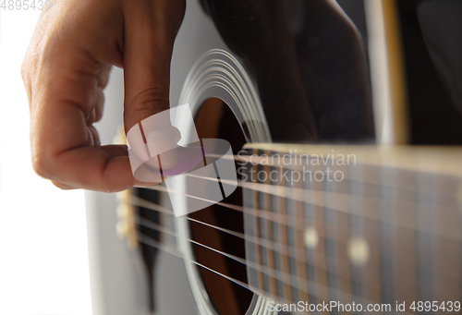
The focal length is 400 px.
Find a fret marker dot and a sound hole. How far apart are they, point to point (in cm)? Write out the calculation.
Fret marker dot: at (358, 251), depth ≈ 10.0 cm
Sound hole: at (221, 218), depth ≈ 16.8 cm
Gap across the image ≈ 3.6 cm
Depth gap = 16.8 - 10.0 = 6.8 cm
Total distance = √(gap across the image² + depth gap²) = √(3.6² + 6.8²) = 7.7 cm
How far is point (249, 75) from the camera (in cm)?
13.8
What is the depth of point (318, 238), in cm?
10.9
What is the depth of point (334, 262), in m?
0.11
